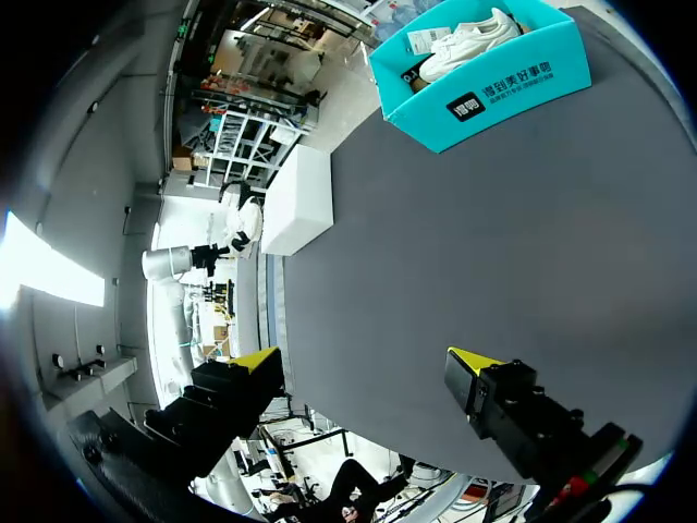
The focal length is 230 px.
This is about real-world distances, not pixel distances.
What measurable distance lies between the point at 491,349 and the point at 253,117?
3670 millimetres

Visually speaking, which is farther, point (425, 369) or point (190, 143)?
point (190, 143)

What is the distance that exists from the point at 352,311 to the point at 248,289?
60.57 inches

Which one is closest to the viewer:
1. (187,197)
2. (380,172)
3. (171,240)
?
(380,172)

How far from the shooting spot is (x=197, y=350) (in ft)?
3.86

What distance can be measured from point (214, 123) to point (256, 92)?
32.09 inches

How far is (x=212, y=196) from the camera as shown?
4.06 meters

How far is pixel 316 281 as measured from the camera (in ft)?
2.62

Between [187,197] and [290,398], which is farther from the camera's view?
[187,197]

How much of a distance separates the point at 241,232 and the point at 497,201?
70.8 cm

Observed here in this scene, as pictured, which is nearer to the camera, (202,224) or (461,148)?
(461,148)

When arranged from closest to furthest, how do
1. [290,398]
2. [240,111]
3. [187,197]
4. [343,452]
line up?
[290,398], [343,452], [240,111], [187,197]

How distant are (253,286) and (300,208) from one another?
4.163 ft

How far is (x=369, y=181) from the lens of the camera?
0.60 m

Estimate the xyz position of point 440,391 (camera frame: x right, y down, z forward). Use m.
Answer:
(0.150, 0.245, 0.390)

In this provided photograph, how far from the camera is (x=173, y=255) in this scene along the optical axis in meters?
0.57

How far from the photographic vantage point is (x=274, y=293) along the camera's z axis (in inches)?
46.14

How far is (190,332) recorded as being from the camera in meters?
1.26

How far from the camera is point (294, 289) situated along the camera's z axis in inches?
37.55

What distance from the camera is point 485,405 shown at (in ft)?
0.20

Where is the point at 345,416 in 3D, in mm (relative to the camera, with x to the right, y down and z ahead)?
(-61, 479, 625)

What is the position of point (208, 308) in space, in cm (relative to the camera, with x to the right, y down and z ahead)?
(-302.1, 78.8, 363.4)

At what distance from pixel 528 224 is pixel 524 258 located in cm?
5.4
